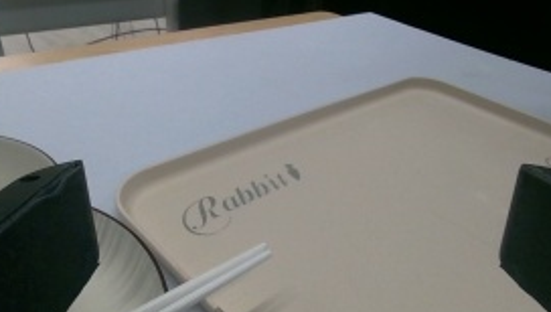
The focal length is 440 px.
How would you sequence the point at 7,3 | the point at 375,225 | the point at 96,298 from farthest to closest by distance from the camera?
the point at 7,3 → the point at 375,225 → the point at 96,298

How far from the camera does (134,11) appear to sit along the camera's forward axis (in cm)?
175.1

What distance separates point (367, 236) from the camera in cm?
26.3

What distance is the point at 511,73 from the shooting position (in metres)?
0.583

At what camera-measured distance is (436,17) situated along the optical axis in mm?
1137

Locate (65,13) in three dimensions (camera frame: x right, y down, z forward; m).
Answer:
(-0.759, -0.514, 1.604)

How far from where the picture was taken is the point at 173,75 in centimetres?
45.0

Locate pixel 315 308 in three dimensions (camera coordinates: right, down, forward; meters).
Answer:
(0.019, 0.075, 0.209)

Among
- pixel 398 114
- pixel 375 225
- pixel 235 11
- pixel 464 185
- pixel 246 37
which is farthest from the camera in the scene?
pixel 235 11

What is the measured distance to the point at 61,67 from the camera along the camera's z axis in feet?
1.426

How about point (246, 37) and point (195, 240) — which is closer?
point (195, 240)

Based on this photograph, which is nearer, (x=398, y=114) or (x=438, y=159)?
(x=438, y=159)

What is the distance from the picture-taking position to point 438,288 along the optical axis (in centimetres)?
23.2

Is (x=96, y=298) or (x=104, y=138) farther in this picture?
(x=104, y=138)

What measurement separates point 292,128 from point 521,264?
0.283 metres

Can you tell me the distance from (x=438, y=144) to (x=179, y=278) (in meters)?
0.258

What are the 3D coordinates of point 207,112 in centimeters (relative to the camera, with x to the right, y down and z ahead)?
(-6.0, -3.7, 38.6)

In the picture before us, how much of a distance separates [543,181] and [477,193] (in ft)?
0.843

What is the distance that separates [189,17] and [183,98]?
158.2 centimetres

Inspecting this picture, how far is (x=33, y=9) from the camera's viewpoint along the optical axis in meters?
1.529

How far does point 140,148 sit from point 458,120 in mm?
295

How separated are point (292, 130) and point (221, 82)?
123 millimetres

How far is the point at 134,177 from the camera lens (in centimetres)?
27.0
